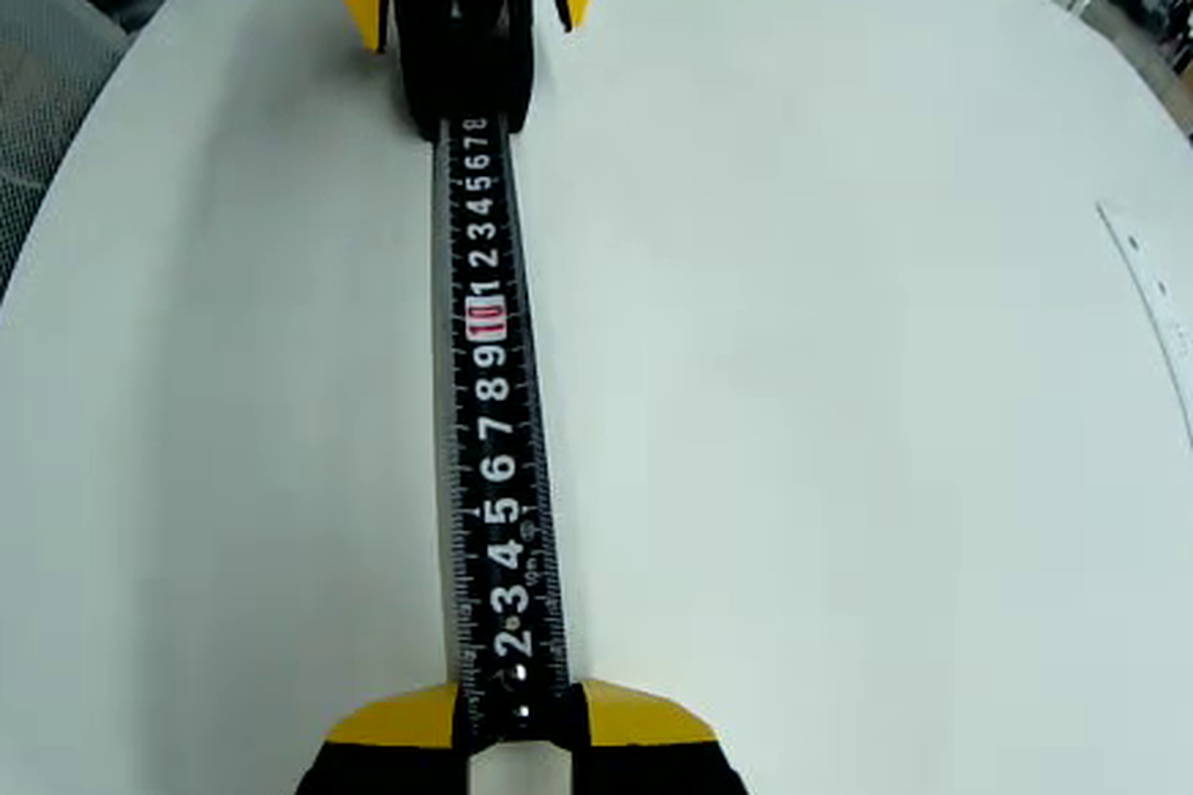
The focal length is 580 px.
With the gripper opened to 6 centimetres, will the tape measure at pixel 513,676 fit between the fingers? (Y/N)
Y
